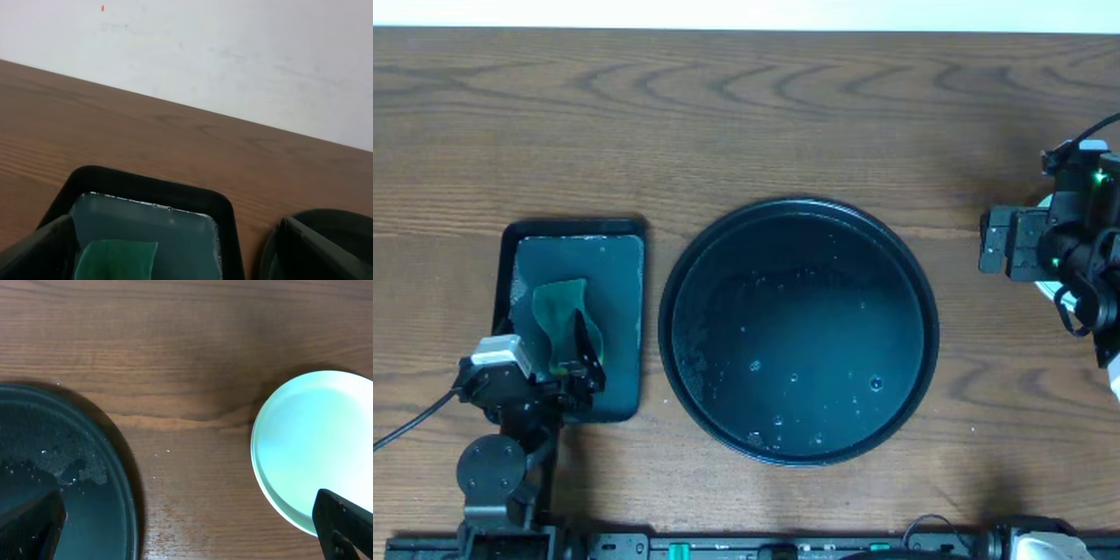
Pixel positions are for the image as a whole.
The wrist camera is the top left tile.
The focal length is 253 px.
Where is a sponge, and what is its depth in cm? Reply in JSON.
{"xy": [116, 260], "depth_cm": 22.0}
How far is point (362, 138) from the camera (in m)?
0.623
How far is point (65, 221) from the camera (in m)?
0.087
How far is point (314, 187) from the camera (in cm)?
44.6
